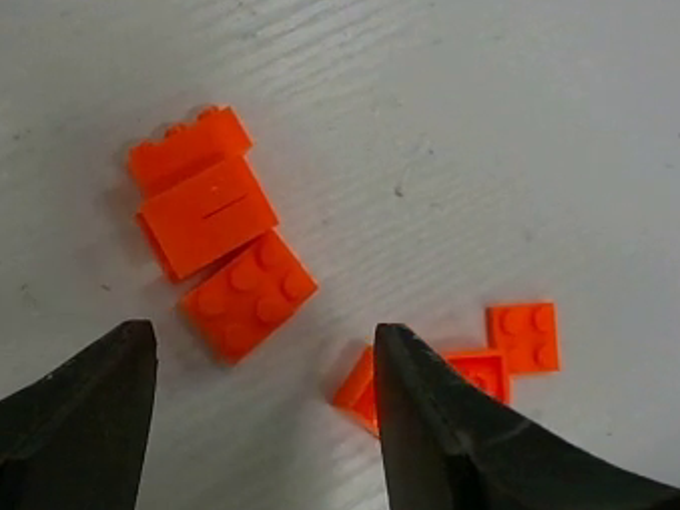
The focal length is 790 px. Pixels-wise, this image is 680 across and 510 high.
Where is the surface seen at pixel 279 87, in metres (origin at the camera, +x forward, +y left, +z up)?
(0.170, 0.013, 0.036)

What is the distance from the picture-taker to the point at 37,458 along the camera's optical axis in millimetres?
82

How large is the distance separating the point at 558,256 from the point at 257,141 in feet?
0.251

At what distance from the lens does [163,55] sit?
0.163 m

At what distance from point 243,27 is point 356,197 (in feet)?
0.145

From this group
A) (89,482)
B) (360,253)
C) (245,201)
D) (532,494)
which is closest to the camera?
(532,494)

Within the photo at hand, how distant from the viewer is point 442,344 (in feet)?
0.582

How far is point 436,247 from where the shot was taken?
0.179 meters

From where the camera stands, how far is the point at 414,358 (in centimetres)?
12.1

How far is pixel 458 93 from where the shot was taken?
184 mm

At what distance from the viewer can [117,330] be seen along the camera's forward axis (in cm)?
13.6

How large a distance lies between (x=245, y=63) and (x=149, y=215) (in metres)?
0.043

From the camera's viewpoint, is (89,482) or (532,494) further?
(89,482)

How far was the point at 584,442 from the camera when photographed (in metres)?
0.187

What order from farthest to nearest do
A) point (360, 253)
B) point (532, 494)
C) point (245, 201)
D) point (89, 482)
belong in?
1. point (360, 253)
2. point (245, 201)
3. point (89, 482)
4. point (532, 494)

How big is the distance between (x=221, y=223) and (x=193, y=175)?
12 millimetres

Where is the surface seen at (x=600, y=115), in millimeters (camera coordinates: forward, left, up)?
(196, -64, 34)

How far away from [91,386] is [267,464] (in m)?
0.065

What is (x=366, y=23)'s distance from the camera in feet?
0.584

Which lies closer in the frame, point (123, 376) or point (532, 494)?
point (532, 494)

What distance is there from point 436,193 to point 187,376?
0.069 metres

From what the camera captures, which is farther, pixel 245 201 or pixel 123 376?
pixel 245 201

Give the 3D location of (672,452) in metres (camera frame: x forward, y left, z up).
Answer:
(0.194, -0.081, -0.048)
